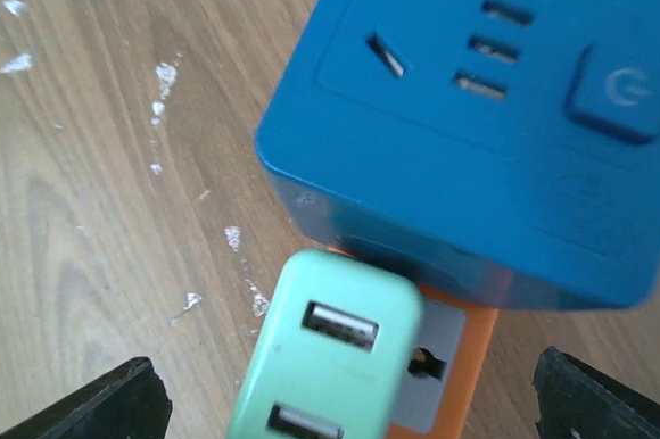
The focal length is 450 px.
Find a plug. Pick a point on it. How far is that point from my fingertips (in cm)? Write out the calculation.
Where the fingertips would meet: at (351, 381), depth ≈ 9.6 cm
Plug: at (307, 428), depth ≈ 7.3 cm
Ahead = object depth - fingertip depth = 7.3 - 9.6 = -2.3 cm
Right of the fingertips ≈ -0.7 cm
Down from the fingertips ≈ 0.0 cm
Total distance = sqrt(ahead^2 + right^2 + down^2) = sqrt((-2.3)^2 + (-0.7)^2 + 0.0^2) = 2.4 cm
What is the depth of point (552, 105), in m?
0.062
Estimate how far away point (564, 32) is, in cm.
6.4
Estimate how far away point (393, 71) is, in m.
0.063
